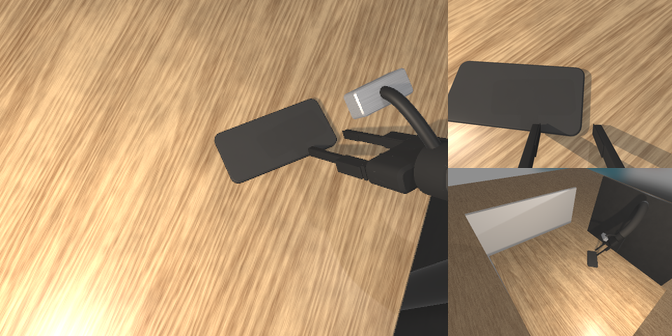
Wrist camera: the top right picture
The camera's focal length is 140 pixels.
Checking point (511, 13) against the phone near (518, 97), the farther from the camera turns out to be point (511, 13).
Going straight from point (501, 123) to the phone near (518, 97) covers 0.032 metres.
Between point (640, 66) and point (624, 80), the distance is 0.027 metres.
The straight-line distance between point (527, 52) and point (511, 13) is 0.078 metres.
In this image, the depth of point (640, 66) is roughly 0.168 metres.
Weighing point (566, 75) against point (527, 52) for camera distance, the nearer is point (566, 75).
